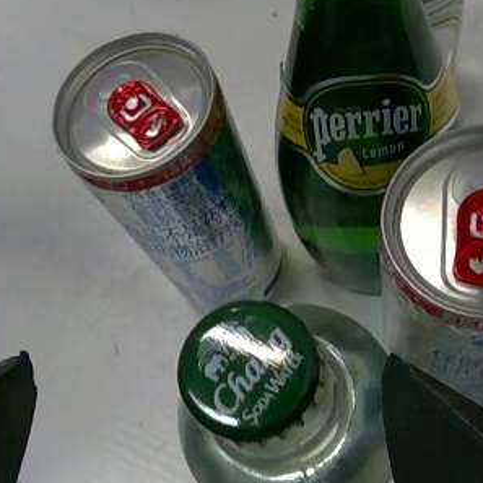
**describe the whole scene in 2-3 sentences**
A gripper camera looks down at drinks standing on a whitish surface. There are two cans with red pull tabs, a green glass Perrier Lemon bottle at the back, and a clear bottle with a green Chang Soda Water cap at the front. Black gripper fingers show at the lower left and right edges.

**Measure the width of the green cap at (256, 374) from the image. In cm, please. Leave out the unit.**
2.6

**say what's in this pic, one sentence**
Two drink cans with red pull tabs, a green Perrier Lemon bottle and a Chang soda water bottle stand on a pale surface, with dark gripper fingers at the edges.

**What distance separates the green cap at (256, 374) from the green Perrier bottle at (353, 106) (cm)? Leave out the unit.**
9.4

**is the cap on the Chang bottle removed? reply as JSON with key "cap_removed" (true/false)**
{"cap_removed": false}

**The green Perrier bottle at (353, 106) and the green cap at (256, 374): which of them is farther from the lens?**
green Perrier bottle

